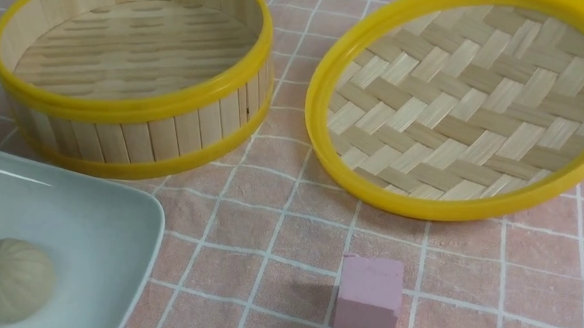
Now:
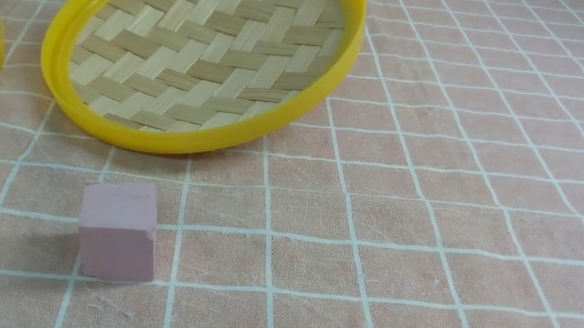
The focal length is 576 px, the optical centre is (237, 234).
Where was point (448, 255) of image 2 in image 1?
out of view
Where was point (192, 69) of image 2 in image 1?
[440, 125]
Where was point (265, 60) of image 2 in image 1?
[518, 127]
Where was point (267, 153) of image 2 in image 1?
[506, 222]
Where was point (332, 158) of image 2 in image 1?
[574, 234]
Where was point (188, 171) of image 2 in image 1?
[426, 233]
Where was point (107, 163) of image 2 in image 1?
[355, 218]
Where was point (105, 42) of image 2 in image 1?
[360, 89]
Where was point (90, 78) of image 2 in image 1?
[343, 127]
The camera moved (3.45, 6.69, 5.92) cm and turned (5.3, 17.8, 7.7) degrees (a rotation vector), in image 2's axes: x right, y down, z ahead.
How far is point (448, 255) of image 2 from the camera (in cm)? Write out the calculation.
Same point in image 1: out of view, so can't triangulate
Estimated depth ≈ 31.7 cm
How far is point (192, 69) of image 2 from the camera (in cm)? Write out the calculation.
Same point in image 1: (440, 125)
Lens distortion: small
Corrected for the turn = (440, 125) rotated by (-5.3, -17.8, -7.7) degrees = (241, 171)
Shift in y = 171 − 69 = 102 px
Pixels from centre = 171 − 234 = -63 px
Depth = (focal length × move down − pixels from centre × move ahead) / shift = (576 × 6.69 − (-63) × 5.92) / 102 = (3853.44 − (-372.96)) / 102 = 4226.4 / 102 = 41.4 cm
